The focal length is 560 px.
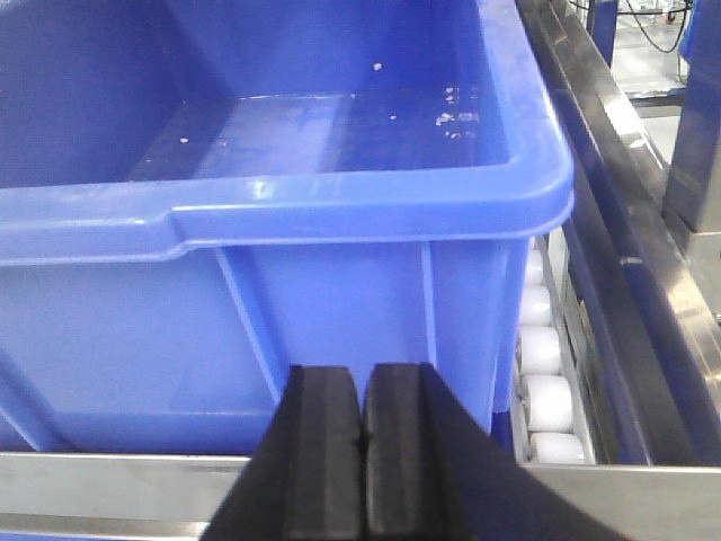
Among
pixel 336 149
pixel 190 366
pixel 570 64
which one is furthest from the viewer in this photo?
pixel 570 64

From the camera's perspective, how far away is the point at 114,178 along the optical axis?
0.510 meters

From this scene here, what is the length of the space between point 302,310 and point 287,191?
0.056 m

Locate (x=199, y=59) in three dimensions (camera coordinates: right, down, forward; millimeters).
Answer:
(-176, -212, 620)

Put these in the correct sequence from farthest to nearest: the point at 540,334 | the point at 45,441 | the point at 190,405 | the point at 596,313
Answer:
the point at 596,313 → the point at 540,334 → the point at 45,441 → the point at 190,405

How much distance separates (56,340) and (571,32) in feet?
2.087

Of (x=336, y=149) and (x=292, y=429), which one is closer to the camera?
(x=292, y=429)

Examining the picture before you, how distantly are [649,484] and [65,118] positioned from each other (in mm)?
466

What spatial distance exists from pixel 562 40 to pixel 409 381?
24.88 inches

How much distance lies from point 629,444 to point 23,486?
0.330 meters

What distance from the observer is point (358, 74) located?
61.6cm

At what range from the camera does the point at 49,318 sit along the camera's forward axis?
0.727ft

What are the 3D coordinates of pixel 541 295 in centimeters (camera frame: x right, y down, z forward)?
(12.3, 3.0, 37.9)

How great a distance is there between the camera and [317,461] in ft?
0.273

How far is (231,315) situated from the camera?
209 millimetres

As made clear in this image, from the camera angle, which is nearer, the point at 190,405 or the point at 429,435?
the point at 429,435

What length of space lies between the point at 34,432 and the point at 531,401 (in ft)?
0.858

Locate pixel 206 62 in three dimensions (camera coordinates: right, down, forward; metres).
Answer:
(-0.169, -0.209, 0.622)

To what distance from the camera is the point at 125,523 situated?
0.287m

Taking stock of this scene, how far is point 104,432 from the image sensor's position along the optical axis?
0.922 feet

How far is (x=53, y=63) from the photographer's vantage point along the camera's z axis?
0.444 meters

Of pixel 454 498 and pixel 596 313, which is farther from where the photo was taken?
pixel 596 313

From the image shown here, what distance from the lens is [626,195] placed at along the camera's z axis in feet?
1.297
